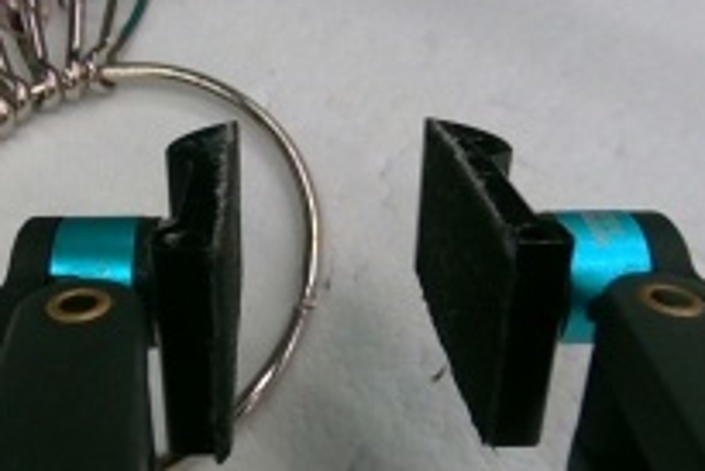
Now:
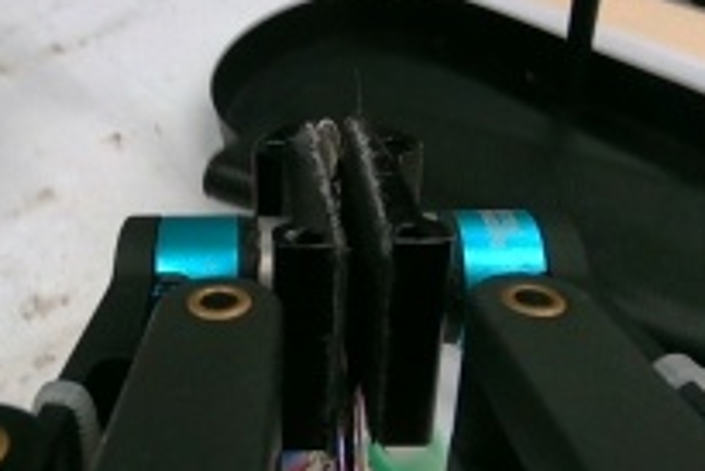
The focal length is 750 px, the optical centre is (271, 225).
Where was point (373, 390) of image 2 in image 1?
on the gripper
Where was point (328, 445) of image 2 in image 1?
on the gripper
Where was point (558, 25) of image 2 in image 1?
out of view
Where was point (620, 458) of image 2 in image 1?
on the gripper
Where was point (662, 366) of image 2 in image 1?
on the gripper
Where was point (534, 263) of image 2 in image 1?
on the gripper
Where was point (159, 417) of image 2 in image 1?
on the gripper
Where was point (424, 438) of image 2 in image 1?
on the gripper
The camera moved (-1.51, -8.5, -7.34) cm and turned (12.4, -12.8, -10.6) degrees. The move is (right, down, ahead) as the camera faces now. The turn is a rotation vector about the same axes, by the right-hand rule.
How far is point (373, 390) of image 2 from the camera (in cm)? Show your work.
Match in image 1: it moves with the camera, so can't triangulate
Depth by eye ≈ 9.1 cm
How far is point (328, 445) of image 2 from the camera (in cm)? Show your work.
Match in image 1: it moves with the camera, so can't triangulate
Depth by eye ≈ 9.1 cm
